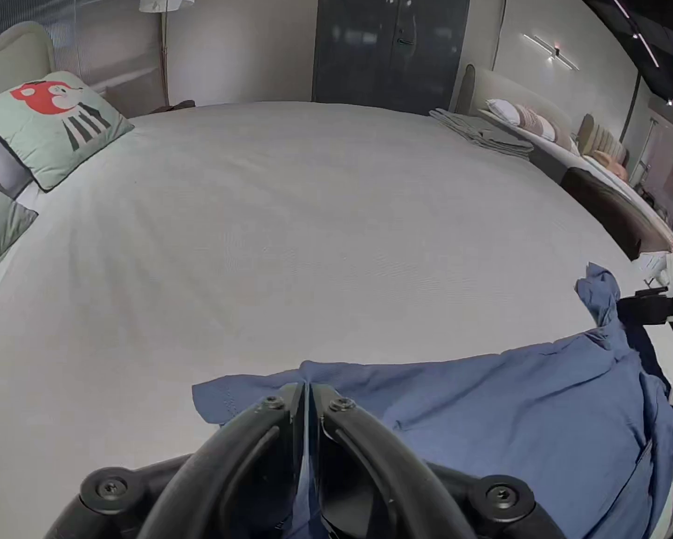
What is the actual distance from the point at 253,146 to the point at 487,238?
450 millimetres

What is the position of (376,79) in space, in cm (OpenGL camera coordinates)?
(41.3, 180.5, -208.9)

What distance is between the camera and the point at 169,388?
6.03 inches

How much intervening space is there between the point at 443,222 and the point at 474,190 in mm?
179

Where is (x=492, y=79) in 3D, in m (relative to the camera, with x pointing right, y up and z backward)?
(1.620, 1.912, -1.936)

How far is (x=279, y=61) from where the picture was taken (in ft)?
6.00

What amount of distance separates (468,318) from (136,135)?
0.88 metres

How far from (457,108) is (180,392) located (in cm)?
318.5

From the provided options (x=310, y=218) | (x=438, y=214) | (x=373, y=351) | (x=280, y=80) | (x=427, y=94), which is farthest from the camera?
(x=427, y=94)

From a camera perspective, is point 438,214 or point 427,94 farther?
point 427,94

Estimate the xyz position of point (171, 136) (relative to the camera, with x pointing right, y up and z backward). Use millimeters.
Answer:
(-409, 343, -528)

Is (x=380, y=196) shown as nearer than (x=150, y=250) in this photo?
No

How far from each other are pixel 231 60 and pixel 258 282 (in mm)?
2496

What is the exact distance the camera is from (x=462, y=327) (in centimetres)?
22.7

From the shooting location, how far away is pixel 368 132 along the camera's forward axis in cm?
62.0

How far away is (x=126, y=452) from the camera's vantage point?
111mm

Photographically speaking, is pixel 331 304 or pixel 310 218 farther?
pixel 310 218

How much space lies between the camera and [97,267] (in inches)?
8.46

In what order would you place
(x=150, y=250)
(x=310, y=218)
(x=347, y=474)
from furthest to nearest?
(x=310, y=218) > (x=150, y=250) > (x=347, y=474)

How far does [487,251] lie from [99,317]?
0.45m

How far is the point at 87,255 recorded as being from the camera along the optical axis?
0.23 m

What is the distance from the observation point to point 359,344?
20.4 cm

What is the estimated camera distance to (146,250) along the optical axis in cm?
24.3
